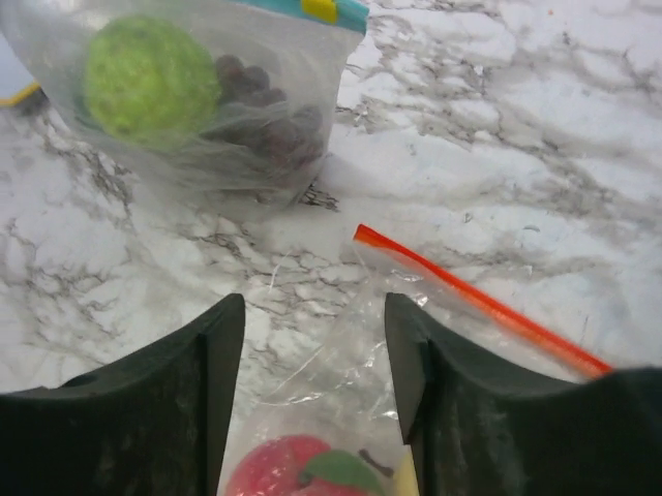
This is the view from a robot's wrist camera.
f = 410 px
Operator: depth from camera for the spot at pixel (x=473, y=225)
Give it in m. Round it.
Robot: 0.31 m
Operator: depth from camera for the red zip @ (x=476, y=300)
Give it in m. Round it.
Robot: 0.29 m
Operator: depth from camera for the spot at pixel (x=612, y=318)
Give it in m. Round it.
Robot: 0.27 m
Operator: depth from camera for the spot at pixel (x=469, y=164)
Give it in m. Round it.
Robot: 0.33 m
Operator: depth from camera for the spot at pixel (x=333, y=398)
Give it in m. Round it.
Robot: 0.28 m
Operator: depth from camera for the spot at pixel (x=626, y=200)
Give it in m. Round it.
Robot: 0.30 m
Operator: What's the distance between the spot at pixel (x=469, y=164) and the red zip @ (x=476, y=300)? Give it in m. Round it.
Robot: 0.11 m
